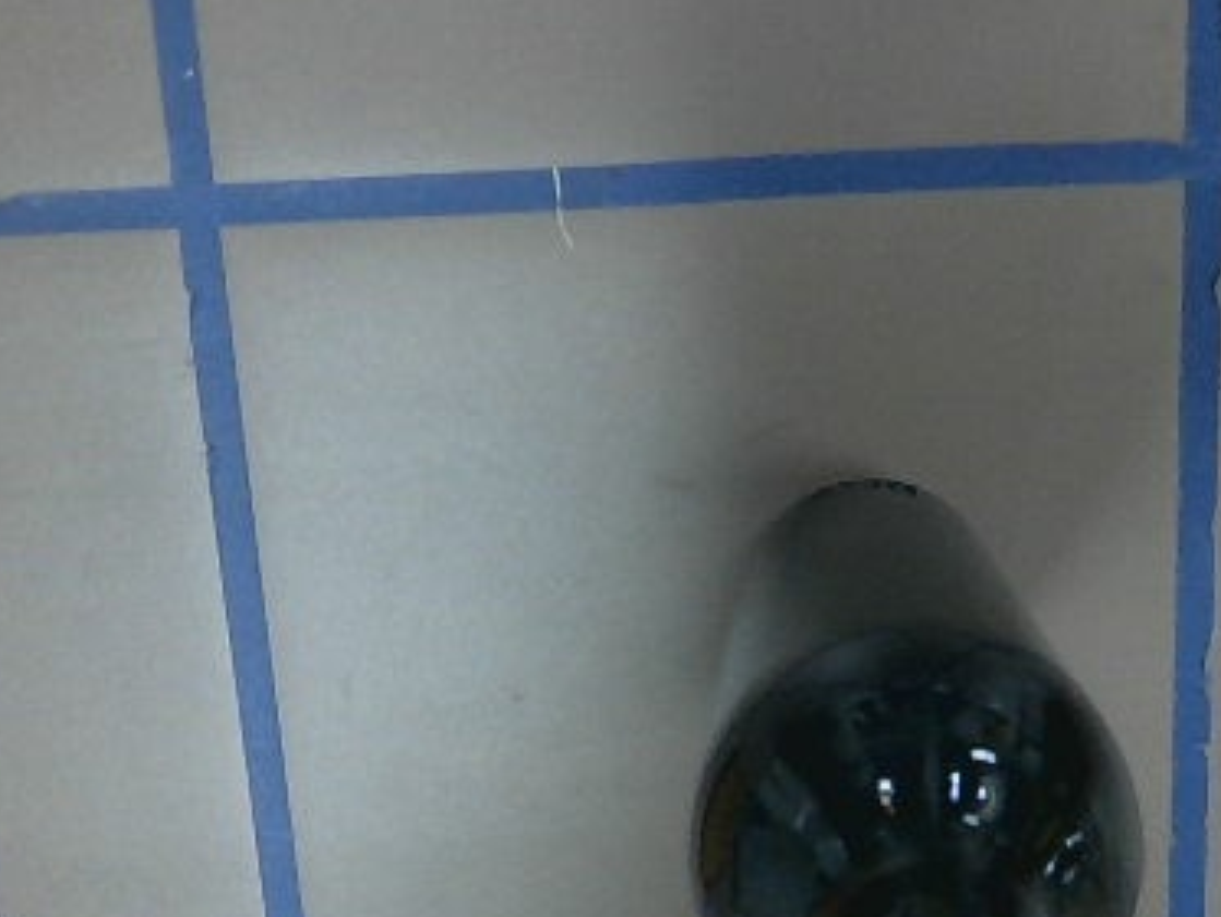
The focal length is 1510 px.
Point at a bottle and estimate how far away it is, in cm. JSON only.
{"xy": [921, 843], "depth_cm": 21.0}
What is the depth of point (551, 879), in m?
0.402
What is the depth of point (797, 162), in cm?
36.0
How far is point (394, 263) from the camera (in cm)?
36.5
